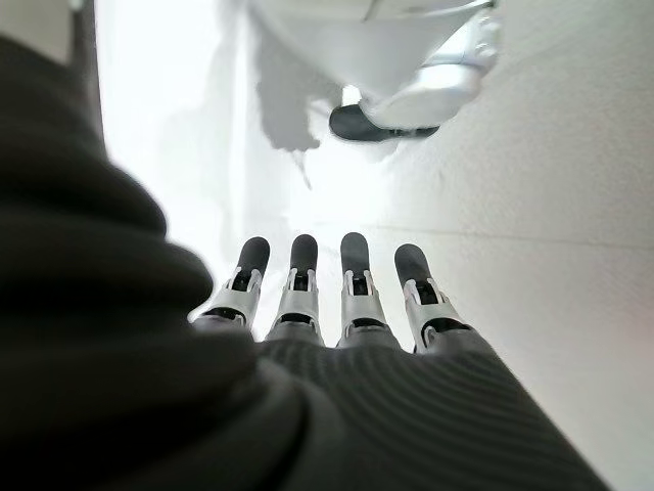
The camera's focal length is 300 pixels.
> How far from the camera would you say point x=432, y=222 is in centimeters?
56.3 cm
> the depth at point x=257, y=217 in centimeters?
58.0 cm
> i need the depth for point x=132, y=19
Give it in centimeters.
50.0 cm
